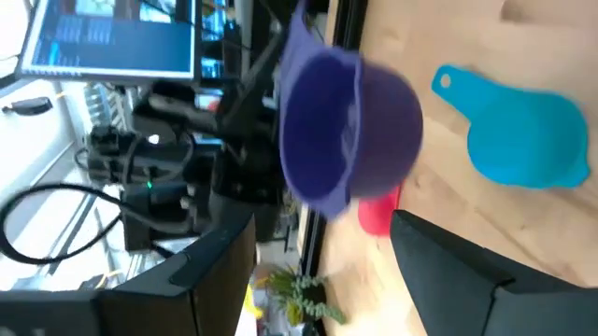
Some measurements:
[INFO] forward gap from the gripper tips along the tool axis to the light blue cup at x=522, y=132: 80 mm
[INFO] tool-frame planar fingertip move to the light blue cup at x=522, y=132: right 122 mm, up 16 mm
